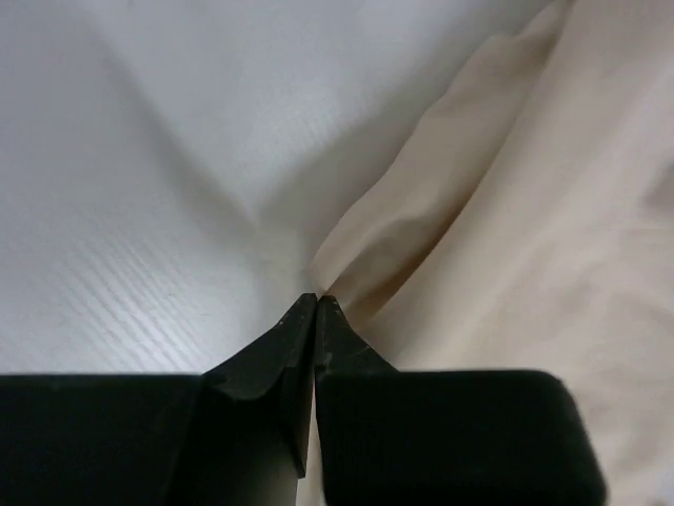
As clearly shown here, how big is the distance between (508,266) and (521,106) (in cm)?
6.4

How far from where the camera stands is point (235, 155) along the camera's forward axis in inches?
6.46

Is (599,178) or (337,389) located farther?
(599,178)

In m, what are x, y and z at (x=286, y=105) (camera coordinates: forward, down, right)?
(0.164, -0.061, -0.021)

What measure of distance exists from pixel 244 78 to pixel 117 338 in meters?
0.122

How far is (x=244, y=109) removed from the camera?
159 millimetres

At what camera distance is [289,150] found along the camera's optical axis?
6.72 inches

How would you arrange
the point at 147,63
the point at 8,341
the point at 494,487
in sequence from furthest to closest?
the point at 8,341 > the point at 147,63 > the point at 494,487

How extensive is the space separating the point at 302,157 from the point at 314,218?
0.093 ft

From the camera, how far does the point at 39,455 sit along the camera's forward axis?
0.030 m

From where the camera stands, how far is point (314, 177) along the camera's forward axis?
0.180m

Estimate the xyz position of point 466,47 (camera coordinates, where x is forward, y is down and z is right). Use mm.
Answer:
(180, -93, 56)

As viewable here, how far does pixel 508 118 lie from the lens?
16.2cm

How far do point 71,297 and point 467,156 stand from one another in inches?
6.62

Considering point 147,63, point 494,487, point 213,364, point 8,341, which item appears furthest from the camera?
point 213,364

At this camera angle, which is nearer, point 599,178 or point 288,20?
point 288,20

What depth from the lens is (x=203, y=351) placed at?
0.195 m

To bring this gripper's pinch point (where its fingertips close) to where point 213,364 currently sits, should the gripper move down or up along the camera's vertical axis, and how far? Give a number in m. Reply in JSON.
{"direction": "down", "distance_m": 0.035}

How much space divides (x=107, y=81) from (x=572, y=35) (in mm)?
168

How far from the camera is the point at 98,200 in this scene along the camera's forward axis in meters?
0.154

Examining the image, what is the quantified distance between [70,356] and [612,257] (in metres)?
0.259

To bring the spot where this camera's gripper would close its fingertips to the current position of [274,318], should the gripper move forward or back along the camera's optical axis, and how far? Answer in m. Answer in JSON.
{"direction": "forward", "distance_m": 0.052}

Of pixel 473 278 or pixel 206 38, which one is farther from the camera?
pixel 473 278

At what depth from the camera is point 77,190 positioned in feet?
0.492

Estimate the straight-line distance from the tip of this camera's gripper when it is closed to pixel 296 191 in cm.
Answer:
5.6

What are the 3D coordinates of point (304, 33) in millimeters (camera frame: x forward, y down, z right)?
(155, -86, -13)

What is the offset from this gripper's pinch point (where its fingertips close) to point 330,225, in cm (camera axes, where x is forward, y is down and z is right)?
(4.2, -3.2, 0.1)
